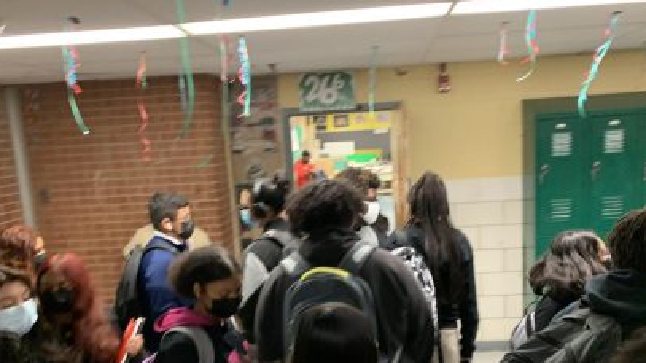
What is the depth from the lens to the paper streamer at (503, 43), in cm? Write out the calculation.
Edge pixels: (505, 22), (501, 63)
True span parallel to the image plane ≈ 24.3 cm
Span in the image = √((505 - 501)² + (63 - 22)²) = 41 px
Focal length ≈ 550 px
Distance = focal length × true span / span in the image = 550 × 24.3 / 41 = 326.0 cm
